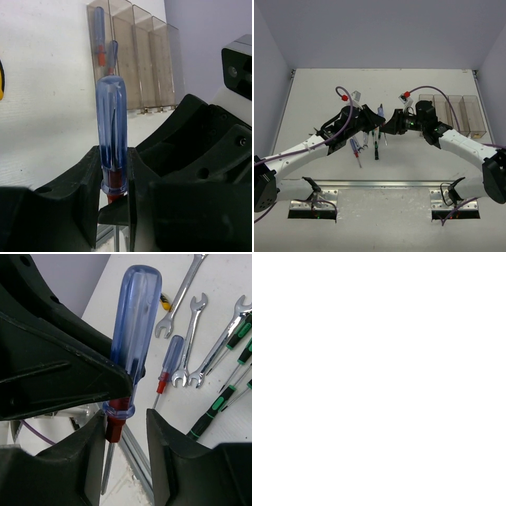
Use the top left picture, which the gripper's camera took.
Input: depth from camera for the stored screwdriver @ [100, 26]
(in cm) Answer in JSON.
Output: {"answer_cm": 41.8}
Input: Find the depth of the blue screwdriver @ [111, 126]. (in cm) Answer in JSON.
Output: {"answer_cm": 12.0}
Input: What distance separates point [246, 154] from the camera (cm)? Answer in JSON.
Output: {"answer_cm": 13.3}
Input: In terms of distance from the camera, does point [197, 84] exceed point [78, 148]? Answer in JSON.
Output: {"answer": true}
Input: Give me the depth of point [26, 42]. (in cm) Answer in JSON.
Output: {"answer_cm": 31.1}
